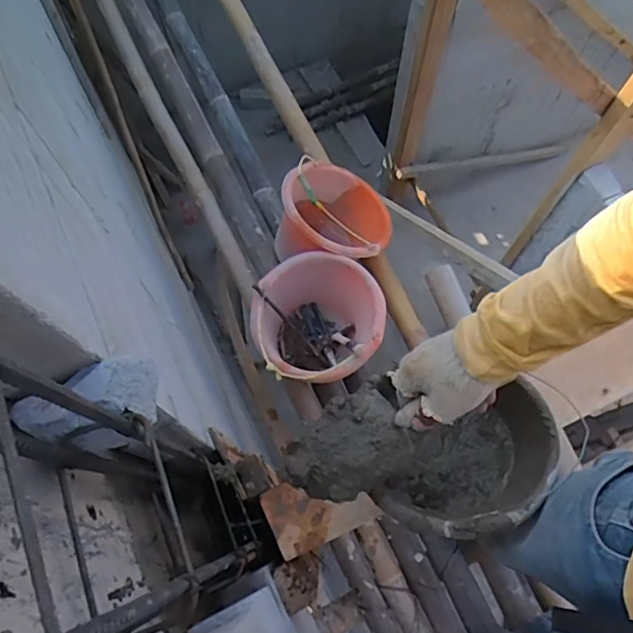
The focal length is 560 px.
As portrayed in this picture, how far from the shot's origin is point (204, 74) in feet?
5.390

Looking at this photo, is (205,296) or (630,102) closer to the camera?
(630,102)

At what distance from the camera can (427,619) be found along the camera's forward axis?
1.162m

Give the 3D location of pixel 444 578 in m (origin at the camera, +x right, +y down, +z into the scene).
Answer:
(0.270, 0.554, 1.188)

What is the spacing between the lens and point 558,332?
45.7cm

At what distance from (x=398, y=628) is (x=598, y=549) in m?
0.764

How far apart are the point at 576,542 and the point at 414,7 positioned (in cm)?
210.5

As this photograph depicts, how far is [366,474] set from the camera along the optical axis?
2.084ft

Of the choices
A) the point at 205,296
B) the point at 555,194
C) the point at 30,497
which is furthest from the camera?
the point at 205,296

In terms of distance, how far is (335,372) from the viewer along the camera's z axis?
3.693ft

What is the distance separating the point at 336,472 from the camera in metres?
0.640

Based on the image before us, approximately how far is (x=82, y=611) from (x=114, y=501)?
0.547ft

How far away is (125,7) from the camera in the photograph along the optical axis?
5.616 feet

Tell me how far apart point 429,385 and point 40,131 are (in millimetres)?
479

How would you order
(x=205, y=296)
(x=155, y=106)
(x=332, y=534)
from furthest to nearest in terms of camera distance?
(x=205, y=296) > (x=155, y=106) > (x=332, y=534)

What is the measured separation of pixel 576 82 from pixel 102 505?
129.6cm

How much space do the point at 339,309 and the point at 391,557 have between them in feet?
1.836

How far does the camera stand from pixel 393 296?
1.366m

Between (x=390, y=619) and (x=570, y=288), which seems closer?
(x=570, y=288)

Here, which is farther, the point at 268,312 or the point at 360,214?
the point at 360,214

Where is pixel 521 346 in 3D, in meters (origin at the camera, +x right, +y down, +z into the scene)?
(0.171, 0.025, 0.469)

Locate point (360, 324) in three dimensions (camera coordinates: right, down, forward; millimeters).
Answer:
(101, 19, 1304)

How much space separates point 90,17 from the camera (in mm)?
2002
